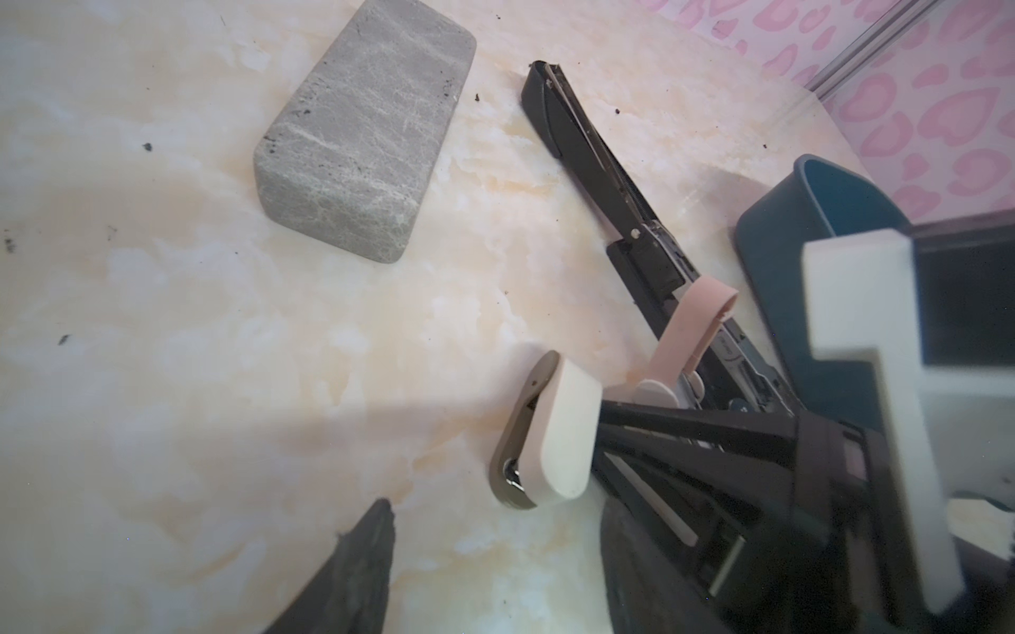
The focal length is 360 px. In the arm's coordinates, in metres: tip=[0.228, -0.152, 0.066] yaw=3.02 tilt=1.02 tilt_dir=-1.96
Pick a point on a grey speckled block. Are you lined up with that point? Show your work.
Grey speckled block: at (347, 152)
Where the gripper would land if lowered vertically: (433, 521)
Gap right in the image ≈ -0.057 m
Gap up in the image ≈ 0.131 m
Image right, in the arm's axes = (cos(yaw), sin(yaw)) = (cos(3.02), sin(3.02)) = (-0.993, 0.121)
Image up, in the arm's axes = (-sin(yaw), cos(yaw)) = (-0.121, -0.993)
Move = gap right × image right + gap up × image up = -0.057 × (-0.993, 0.121) + 0.131 × (-0.121, -0.993) = (0.041, -0.137) m
New position = tip + move = (0.228, -0.152) + (0.041, -0.137) = (0.269, -0.289) m
Length of the move = √(0.041² + (-0.137)²) = 0.143 m
Lined up (within 0.02 m)? 0.143 ≥ 0.02, so no
